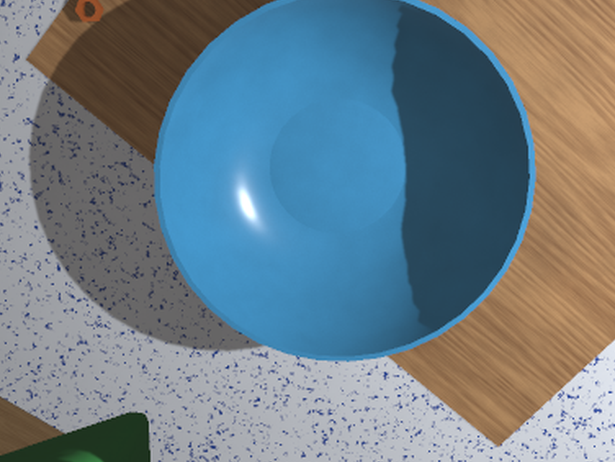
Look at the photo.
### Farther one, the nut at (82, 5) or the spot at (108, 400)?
The spot at (108, 400)

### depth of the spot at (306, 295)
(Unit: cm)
42.1 centimetres

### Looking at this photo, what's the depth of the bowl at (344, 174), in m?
0.423 metres

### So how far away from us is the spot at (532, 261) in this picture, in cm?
44.1 centimetres

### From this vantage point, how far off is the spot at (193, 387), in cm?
46.3 centimetres

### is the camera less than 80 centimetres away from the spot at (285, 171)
Yes

